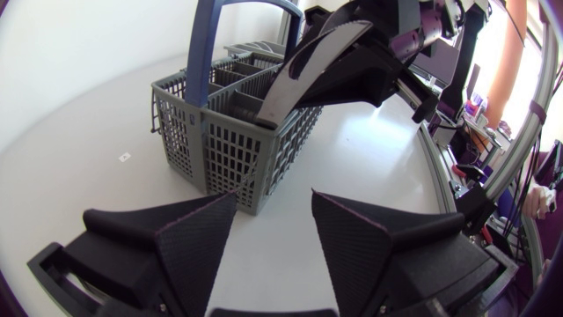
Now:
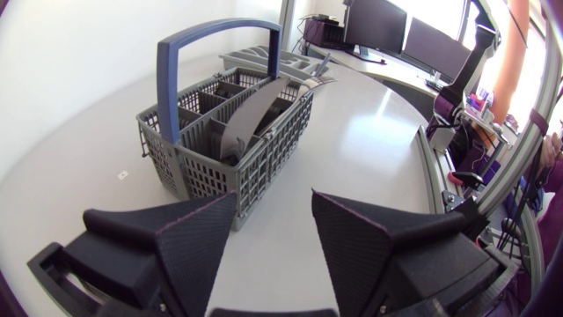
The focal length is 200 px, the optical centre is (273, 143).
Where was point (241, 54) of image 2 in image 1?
[245, 46]
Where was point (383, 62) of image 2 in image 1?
hidden
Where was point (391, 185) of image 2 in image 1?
[400, 174]
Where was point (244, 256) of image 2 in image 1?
[266, 242]
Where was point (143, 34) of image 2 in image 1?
[149, 21]
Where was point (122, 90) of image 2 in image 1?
[123, 76]
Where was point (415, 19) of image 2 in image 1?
hidden
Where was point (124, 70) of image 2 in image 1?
[126, 55]
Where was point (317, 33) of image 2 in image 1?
hidden
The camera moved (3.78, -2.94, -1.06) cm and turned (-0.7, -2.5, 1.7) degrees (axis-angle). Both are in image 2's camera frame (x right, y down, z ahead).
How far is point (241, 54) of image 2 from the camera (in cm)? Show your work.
Match in image 1: (245, 46)
Lens distortion: too large to triangulate
Depth by eye ≈ 68.5 cm
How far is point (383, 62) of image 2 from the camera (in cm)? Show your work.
Match in image 1: hidden, so can't triangulate
Depth by eye ≈ 133.8 cm
